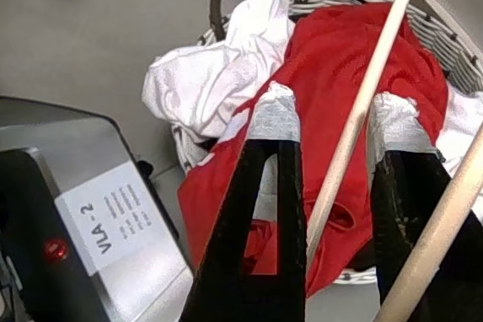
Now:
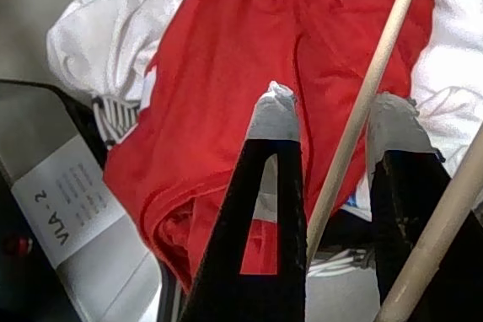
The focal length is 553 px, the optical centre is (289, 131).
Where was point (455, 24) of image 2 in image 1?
[459, 119]
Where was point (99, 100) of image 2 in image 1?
[179, 130]
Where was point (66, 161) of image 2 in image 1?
[115, 181]
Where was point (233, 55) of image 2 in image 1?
[322, 108]
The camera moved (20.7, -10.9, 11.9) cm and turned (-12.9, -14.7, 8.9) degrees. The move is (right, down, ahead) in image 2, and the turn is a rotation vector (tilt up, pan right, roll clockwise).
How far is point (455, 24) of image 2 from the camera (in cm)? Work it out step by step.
Match in image 1: (459, 119)
Lens distortion: small
Corrected for the turn = (459, 119) rotated by (12.9, 14.7, -8.9) degrees = (627, -62)
Parallax in x = 627 - 455 = 172 px
Pixels from centre = 627 - 289 = 338 px
Depth = (focal length * move right - pixels from centre * move ahead) / parallax = (553 * 20.7 - 338 * 11.9) / 172 = (11447.1 - 4022.2) / 172 = 7424.9 / 172 = 43.2 cm
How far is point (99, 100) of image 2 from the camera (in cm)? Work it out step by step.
Match in image 1: (179, 130)
Lens distortion: small
Corrected for the turn = (179, 130) rotated by (12.9, 14.7, -8.9) degrees = (313, 11)
Parallax in x = 313 - 99 = 214 px
Pixels from centre = 313 - 289 = 24 px
Depth = (focal length * move right - pixels from centre * move ahead) / parallax = (553 * 20.7 - 24 * 11.9) / 214 = (11447.1 - 285.6) / 214 = 11161.5 / 214 = 52.2 cm
